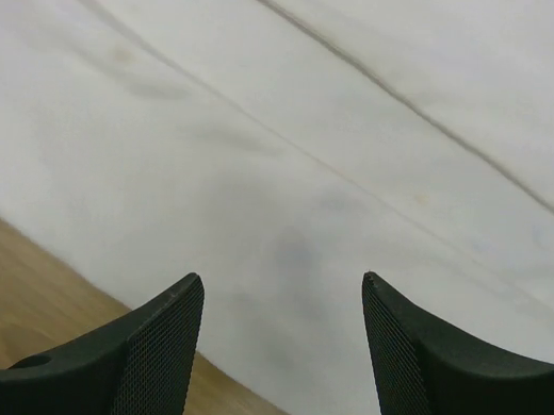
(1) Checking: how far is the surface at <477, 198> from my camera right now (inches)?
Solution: 8.9 in
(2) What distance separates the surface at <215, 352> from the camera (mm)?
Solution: 221 mm
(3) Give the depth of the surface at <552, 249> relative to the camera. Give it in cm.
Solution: 22.7 cm
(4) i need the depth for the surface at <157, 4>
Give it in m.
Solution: 0.228 m
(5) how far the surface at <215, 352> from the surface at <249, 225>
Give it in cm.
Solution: 7.1 cm
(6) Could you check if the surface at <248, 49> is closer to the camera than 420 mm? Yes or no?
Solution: yes
